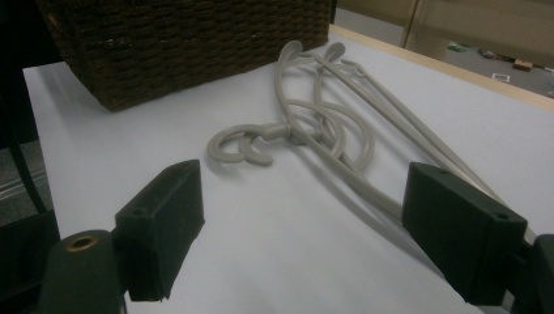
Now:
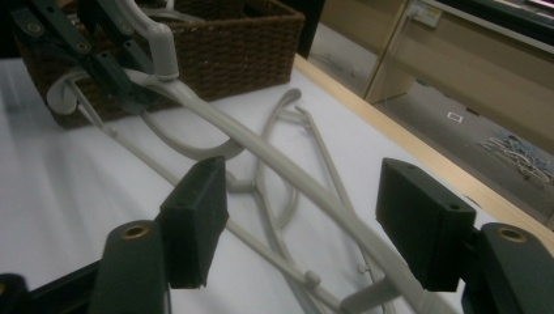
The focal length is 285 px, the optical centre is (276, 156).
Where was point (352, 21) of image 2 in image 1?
out of view
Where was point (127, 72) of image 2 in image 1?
moved
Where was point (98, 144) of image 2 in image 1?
[147, 120]
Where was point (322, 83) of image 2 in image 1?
[361, 41]
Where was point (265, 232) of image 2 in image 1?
[345, 178]
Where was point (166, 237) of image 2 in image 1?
on the gripper
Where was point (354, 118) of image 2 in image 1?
[409, 63]
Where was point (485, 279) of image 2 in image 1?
on the gripper
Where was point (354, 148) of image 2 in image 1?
[419, 90]
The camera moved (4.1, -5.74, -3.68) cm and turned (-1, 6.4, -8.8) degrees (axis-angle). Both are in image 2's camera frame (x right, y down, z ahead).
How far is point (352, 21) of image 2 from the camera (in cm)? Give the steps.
Same point in image 1: out of view, so can't triangulate
Depth by eye ≈ 181.0 cm
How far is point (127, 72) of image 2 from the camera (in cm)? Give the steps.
Same point in image 1: it moved, so can't triangulate
Depth by eye ≈ 19.3 cm
